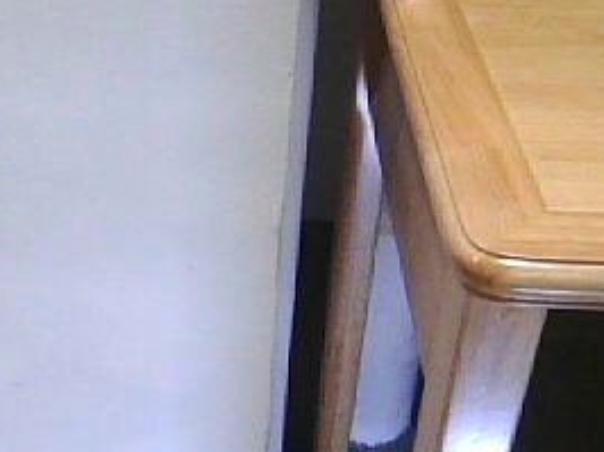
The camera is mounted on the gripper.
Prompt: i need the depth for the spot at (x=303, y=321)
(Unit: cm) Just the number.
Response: 123

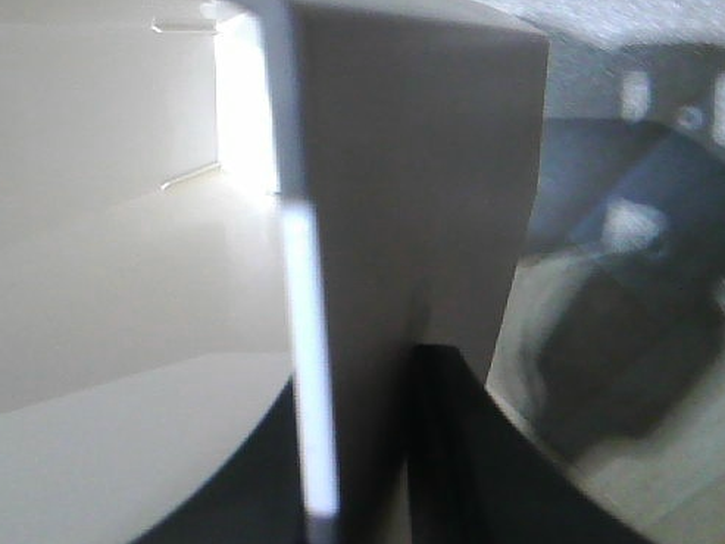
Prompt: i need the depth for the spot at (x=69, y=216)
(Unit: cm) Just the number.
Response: 44

